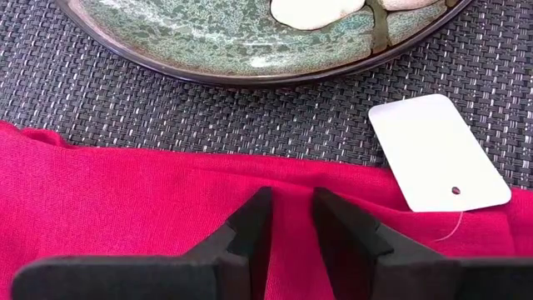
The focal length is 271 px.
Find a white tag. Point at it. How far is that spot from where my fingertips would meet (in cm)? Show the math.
Where the fingertips would meet: at (294, 200), depth ~ 11.0 cm
White tag: at (437, 151), depth ~ 10.5 cm
Ahead = object depth - fingertip depth = 10.5 - 11.0 = -0.5 cm
Right of the fingertips ~ 5.6 cm
Down from the fingertips ~ -1.9 cm
Total distance = sqrt(ahead**2 + right**2 + down**2) = sqrt((-0.5)**2 + 5.6**2 + (-1.9)**2) = 5.9 cm
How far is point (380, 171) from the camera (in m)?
0.106
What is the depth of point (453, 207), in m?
0.100
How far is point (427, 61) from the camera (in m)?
0.115
